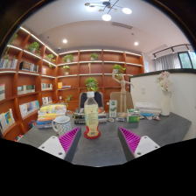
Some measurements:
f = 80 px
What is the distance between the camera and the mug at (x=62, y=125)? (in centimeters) 29.7 centimeters.
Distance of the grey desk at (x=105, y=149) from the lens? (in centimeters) 25.4 centimeters.
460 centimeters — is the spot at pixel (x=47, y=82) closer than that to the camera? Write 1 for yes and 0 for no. 1
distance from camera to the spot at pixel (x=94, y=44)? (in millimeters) 2209 millimeters.
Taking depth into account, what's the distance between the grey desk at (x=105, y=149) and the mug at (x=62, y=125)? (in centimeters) 20.9 centimeters.
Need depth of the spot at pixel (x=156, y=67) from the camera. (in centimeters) 228.5 centimeters.
